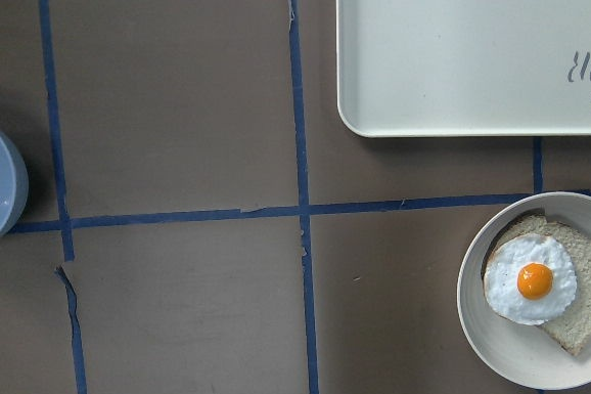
1. How much is the width of the fried egg? Report lengths in cm.
9.1 centimetres
2. Give the depth of the plate seen at 518,352 relative to the camera. Report lengths in cm.
49.4 centimetres
3. Depth to the fried egg, please. Report lengths in cm.
45.7 centimetres
